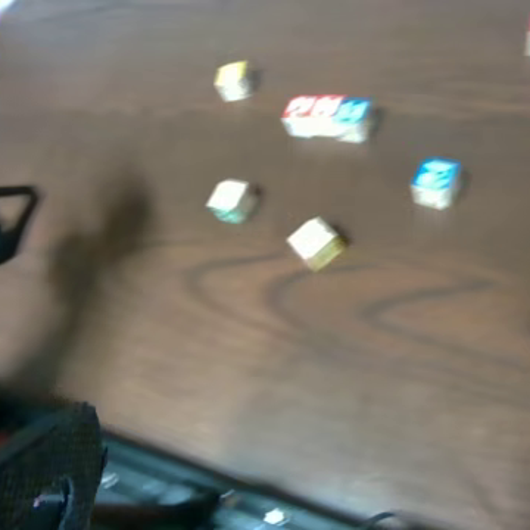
<question>For a two-finger grasp, how wide is the block at (x=317, y=242)? In centimetres, please. Return JSON.</question>
<answer>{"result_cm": 3.9}</answer>
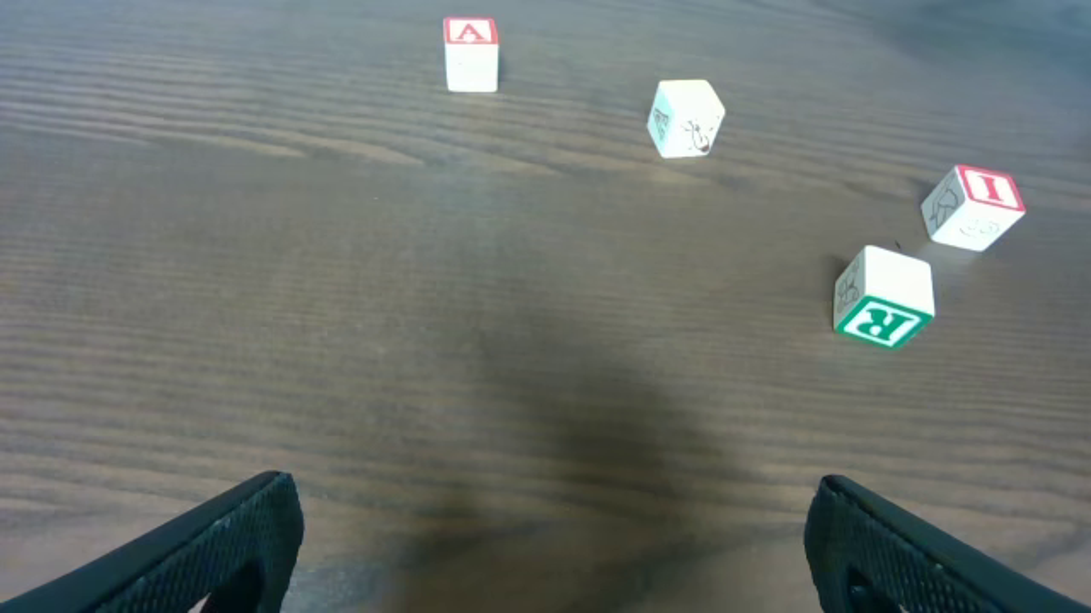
<question>For a two-finger grasp, how wide is the white block at (x=687, y=109)? In centimetres, please. Return JSON.</question>
<answer>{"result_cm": 4.1}</answer>
